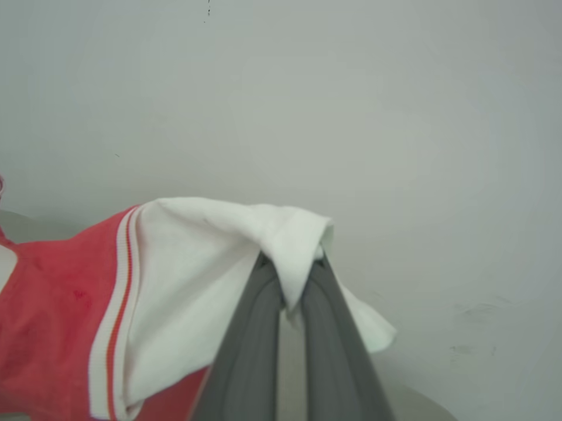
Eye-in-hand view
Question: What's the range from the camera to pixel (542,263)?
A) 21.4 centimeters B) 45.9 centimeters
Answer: B

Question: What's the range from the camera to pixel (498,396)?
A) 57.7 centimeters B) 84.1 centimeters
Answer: A

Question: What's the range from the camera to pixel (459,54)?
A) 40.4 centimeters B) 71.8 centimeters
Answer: A

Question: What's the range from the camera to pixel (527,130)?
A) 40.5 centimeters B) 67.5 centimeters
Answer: A

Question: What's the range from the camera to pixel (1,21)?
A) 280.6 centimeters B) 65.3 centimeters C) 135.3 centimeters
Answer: B

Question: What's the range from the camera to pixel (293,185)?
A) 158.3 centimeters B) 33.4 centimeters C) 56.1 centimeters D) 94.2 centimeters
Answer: C

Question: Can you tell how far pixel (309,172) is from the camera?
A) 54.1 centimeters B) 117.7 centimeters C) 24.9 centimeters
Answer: A

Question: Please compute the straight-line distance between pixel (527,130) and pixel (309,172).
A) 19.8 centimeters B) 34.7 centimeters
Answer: B

